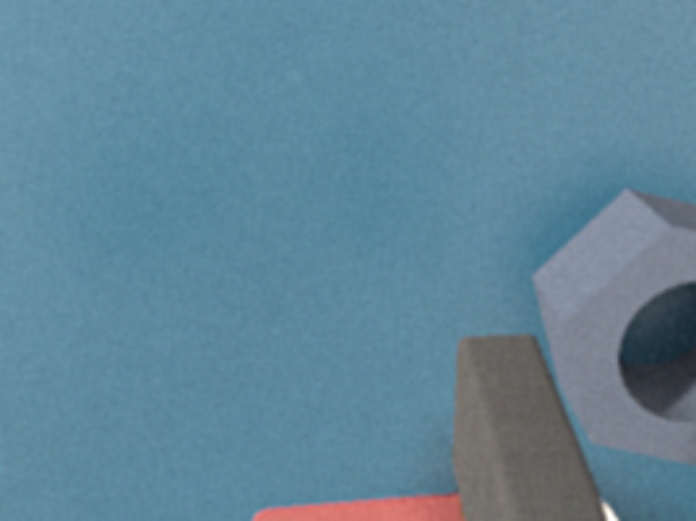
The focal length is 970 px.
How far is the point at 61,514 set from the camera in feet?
0.513

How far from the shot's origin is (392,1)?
13.0 cm

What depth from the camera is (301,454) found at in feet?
0.507

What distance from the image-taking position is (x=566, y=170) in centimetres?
14.0

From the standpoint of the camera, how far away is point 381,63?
0.437 feet

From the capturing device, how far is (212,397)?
5.92 inches

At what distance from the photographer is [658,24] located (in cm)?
13.4

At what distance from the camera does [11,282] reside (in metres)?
0.142
